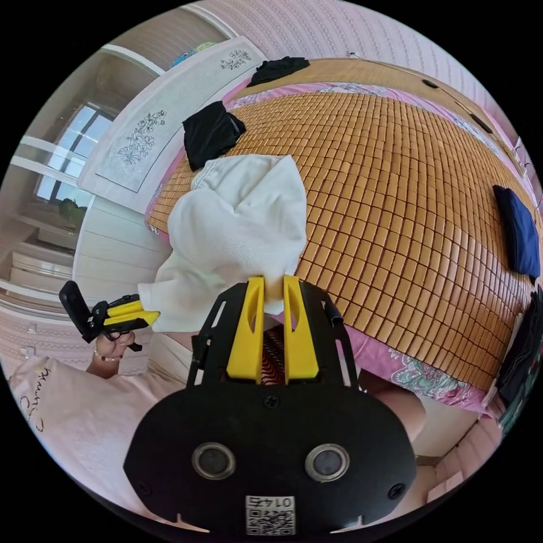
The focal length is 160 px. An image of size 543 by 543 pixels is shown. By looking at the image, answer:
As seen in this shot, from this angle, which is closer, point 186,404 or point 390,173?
point 186,404

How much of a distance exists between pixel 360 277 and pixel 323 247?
0.079 meters

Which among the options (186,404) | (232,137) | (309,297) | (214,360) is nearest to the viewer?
(186,404)

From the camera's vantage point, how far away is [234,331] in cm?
7.5

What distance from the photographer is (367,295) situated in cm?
22.0

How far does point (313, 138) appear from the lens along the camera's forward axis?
30.8cm

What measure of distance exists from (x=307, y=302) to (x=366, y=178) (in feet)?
1.011

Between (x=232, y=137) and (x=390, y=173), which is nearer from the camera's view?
(x=390, y=173)

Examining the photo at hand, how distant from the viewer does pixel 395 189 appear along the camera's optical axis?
21.7cm

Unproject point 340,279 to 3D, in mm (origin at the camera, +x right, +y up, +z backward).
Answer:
(109, -5, -243)

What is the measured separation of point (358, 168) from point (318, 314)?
336mm

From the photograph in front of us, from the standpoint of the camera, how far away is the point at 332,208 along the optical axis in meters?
0.264

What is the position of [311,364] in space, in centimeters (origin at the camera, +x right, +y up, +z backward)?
(1.7, -3.7, -6.0)

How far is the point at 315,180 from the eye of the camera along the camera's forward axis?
28.6 centimetres

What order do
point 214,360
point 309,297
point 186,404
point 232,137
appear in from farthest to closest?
point 232,137, point 309,297, point 214,360, point 186,404

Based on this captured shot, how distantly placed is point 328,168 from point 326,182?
1.75 inches

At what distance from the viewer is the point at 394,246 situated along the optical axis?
208mm

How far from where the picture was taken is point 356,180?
0.253 m

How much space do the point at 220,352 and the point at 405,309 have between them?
0.259 m

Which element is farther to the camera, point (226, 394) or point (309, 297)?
point (309, 297)

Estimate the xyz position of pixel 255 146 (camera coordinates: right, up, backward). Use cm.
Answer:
(-5.4, 39.6, -38.5)

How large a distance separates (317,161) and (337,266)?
0.248 metres

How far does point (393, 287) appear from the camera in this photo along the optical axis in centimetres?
20.2
